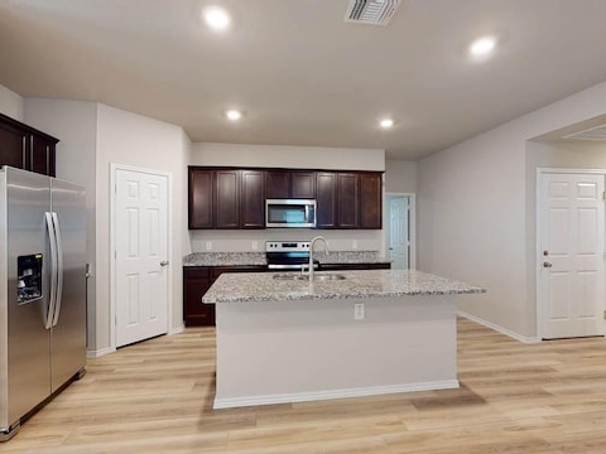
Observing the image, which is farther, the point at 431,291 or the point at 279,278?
the point at 279,278

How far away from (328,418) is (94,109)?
12.2 ft

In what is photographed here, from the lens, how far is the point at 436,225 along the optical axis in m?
5.90

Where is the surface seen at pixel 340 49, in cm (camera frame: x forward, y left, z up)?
(245, -27, 131)

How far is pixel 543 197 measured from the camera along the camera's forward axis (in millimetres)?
4001

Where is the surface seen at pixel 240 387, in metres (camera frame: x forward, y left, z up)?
(2.53, 0.48, -1.23)

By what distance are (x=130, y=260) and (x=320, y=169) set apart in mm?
2979

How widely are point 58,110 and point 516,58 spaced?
428cm

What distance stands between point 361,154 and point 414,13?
349 cm

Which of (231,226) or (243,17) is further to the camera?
(231,226)

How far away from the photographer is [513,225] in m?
4.12

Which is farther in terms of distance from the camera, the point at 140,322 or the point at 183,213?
the point at 183,213

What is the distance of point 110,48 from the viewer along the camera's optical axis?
2.43 metres

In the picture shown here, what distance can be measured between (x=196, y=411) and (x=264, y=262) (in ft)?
8.11

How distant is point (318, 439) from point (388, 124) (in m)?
3.52

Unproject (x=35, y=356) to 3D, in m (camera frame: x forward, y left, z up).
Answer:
(2.35, 1.92, -0.93)

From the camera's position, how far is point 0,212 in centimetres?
208

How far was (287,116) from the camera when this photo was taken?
3908 mm

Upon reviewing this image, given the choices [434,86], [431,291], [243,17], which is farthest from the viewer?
[434,86]

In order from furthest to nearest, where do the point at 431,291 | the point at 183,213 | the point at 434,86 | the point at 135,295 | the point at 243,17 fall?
the point at 183,213
the point at 135,295
the point at 434,86
the point at 431,291
the point at 243,17

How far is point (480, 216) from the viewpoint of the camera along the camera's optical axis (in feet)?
15.5

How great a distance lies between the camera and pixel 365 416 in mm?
2370

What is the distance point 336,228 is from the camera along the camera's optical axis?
529cm
